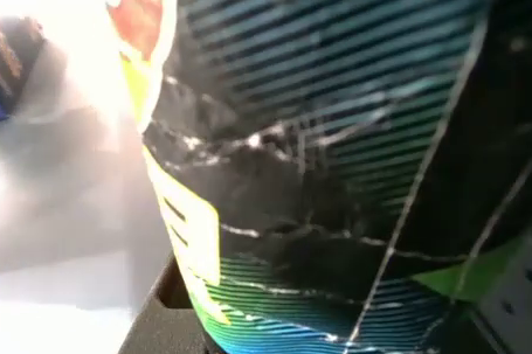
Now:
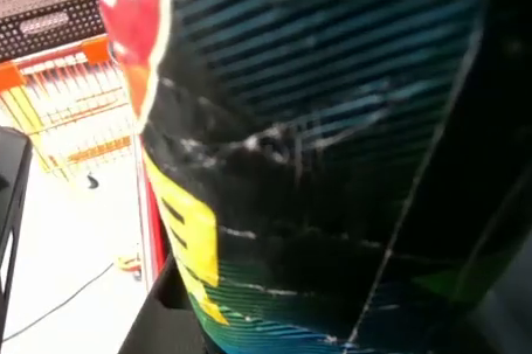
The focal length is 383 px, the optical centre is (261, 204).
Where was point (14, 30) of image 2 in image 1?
out of view
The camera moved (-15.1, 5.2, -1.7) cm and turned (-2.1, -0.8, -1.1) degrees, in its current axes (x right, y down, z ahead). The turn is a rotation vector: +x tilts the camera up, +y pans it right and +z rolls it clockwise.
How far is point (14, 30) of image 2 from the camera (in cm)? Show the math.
In image 1: out of view, so can't triangulate
Estimated depth ≈ 61.3 cm
